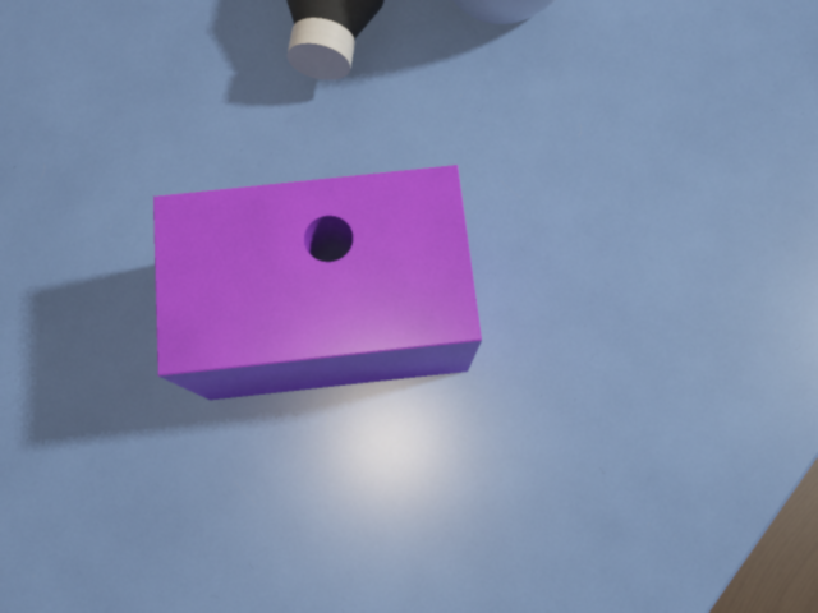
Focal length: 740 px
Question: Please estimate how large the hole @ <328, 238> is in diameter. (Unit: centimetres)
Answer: 2 centimeters

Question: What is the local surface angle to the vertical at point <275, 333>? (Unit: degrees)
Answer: 90°

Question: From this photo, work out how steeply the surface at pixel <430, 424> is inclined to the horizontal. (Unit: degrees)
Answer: 0°

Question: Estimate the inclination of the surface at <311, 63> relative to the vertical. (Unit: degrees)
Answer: 0°

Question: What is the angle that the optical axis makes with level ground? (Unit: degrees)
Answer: 76°

